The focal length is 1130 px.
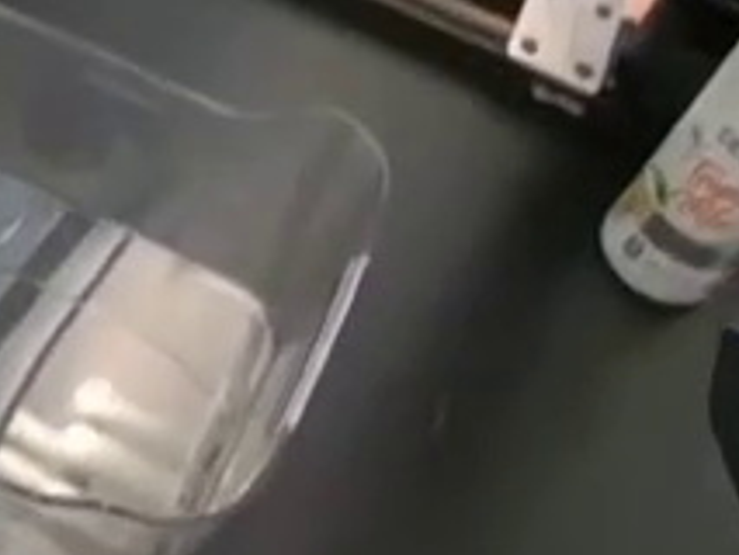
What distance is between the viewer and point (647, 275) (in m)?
0.522

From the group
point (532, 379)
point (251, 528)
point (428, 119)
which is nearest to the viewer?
point (251, 528)

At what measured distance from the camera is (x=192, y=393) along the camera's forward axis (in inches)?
17.15

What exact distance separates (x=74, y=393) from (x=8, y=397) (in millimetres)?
25

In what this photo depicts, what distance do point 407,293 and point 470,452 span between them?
0.076m

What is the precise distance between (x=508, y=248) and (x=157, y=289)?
16.9 cm

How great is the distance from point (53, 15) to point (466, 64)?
0.708 feet

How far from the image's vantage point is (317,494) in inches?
16.99

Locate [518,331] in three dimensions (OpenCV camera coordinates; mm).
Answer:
(62, 22, 508)

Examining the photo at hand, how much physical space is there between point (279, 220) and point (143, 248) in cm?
5.8

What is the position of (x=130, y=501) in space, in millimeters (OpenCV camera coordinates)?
(-86, 80, 402)

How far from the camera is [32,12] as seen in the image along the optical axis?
526 mm

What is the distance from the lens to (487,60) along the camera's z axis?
594 mm

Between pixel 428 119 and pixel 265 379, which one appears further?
pixel 428 119

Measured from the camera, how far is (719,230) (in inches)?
19.30

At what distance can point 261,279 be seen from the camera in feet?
1.548

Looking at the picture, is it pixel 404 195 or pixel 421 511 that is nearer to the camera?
pixel 421 511

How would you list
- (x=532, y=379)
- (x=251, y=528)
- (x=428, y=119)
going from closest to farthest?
(x=251, y=528) < (x=532, y=379) < (x=428, y=119)

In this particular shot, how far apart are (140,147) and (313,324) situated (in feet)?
0.362

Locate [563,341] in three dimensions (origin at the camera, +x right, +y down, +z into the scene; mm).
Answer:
(82, 27, 512)

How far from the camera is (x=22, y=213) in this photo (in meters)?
0.457

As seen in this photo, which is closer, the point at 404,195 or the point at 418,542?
the point at 418,542

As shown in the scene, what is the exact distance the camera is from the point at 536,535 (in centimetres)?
45.2
